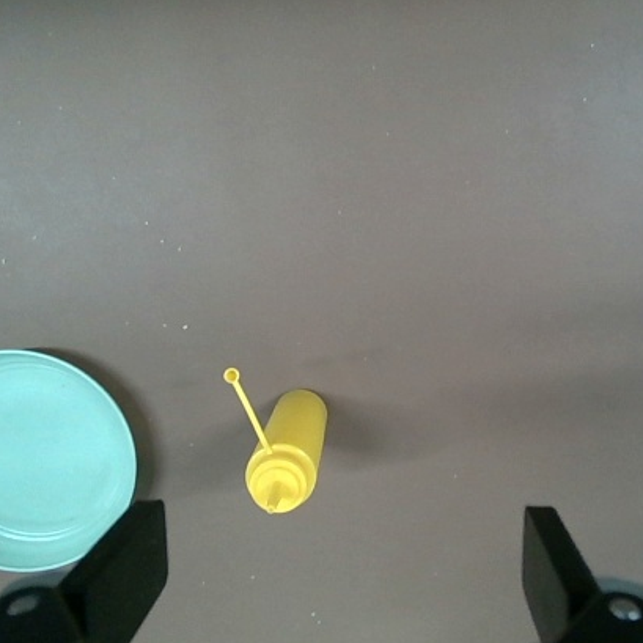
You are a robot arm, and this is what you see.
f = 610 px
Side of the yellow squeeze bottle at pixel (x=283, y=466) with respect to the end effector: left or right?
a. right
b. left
b
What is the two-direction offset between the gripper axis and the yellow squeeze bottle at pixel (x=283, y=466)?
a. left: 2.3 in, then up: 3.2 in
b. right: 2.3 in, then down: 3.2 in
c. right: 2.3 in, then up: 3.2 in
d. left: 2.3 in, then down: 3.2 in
d
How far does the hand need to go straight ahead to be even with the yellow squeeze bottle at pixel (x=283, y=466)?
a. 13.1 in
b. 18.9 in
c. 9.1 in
c
